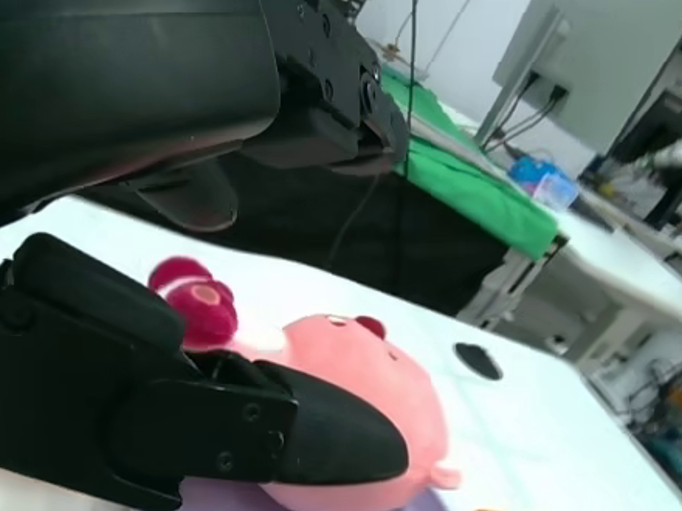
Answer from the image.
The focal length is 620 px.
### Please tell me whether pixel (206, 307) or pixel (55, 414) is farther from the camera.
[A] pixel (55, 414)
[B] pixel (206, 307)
B

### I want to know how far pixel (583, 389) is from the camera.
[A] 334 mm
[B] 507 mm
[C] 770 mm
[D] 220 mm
C

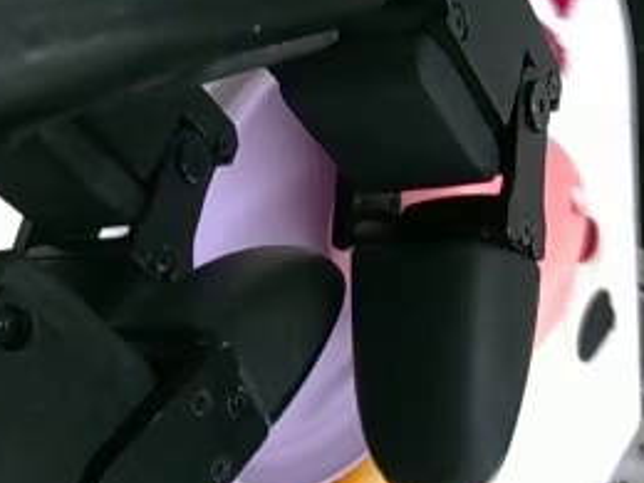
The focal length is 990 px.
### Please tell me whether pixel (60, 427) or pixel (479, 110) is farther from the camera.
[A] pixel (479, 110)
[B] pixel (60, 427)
A

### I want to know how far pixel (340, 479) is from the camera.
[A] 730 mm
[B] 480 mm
B

